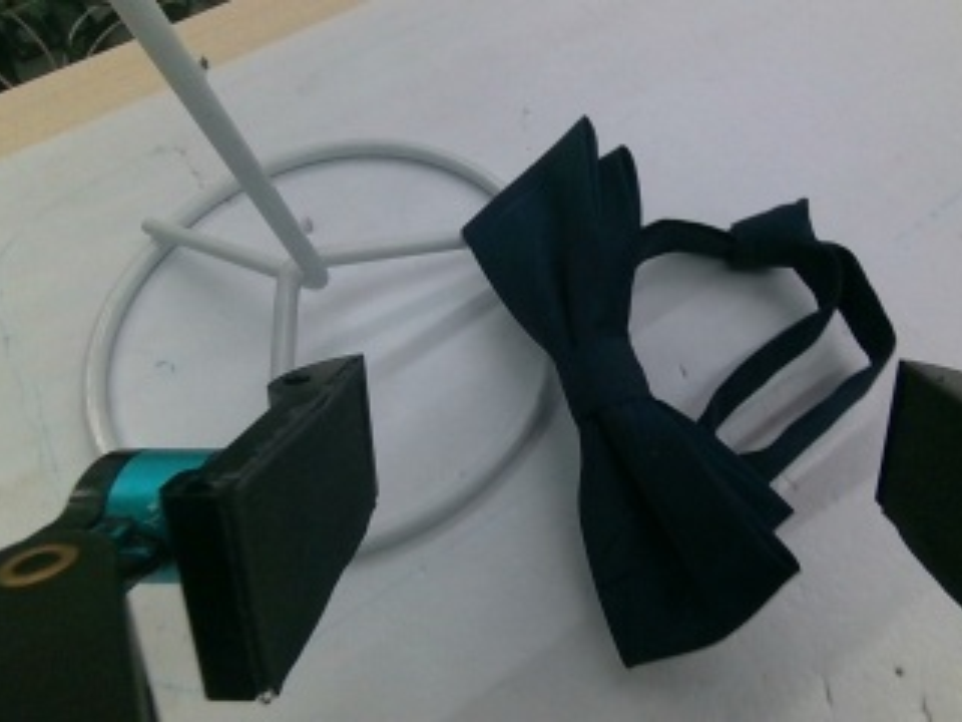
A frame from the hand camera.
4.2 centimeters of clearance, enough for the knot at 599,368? yes
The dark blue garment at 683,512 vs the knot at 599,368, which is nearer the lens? the dark blue garment
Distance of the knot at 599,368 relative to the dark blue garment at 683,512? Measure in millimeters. approximately 38 millimeters
